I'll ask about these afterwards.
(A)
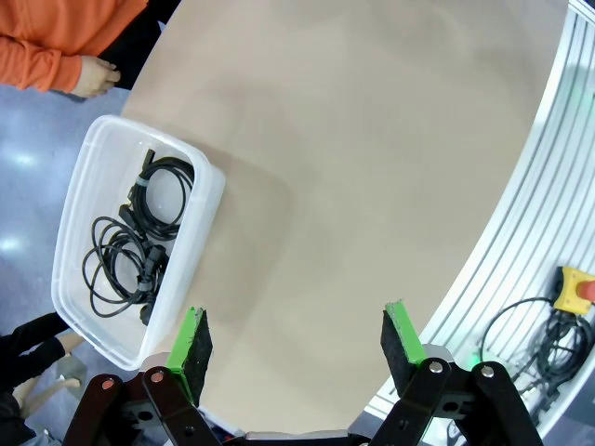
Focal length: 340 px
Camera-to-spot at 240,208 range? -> Its depth is about 48.1 cm.
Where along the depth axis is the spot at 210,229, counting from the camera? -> Roughly 49.4 cm from the viewpoint.
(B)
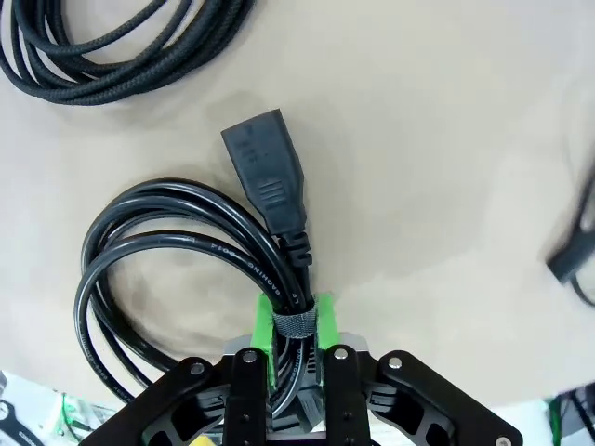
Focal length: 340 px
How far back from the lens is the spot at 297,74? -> It's 12.2 cm away.
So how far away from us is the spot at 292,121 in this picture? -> Roughly 13.0 cm.
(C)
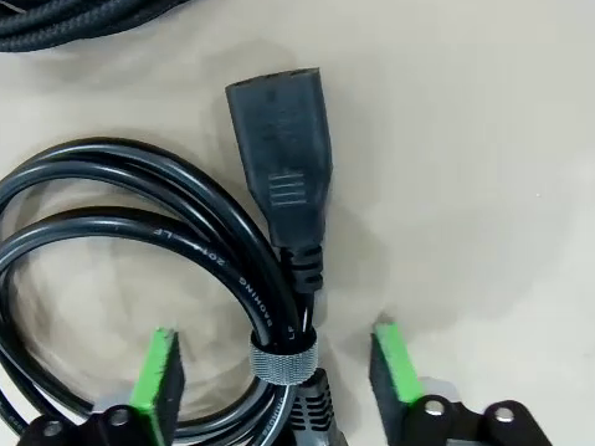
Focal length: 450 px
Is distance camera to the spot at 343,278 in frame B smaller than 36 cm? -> yes
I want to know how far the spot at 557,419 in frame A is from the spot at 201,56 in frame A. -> About 97.4 cm apart.
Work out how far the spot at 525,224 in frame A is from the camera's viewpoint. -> Approximately 52.6 cm.
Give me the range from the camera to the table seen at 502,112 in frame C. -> Estimated at 11.8 cm.
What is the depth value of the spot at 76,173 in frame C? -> Roughly 11.6 cm from the viewpoint.
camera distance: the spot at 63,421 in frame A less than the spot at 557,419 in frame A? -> no
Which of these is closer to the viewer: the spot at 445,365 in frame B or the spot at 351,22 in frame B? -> The nearer one is the spot at 351,22 in frame B.
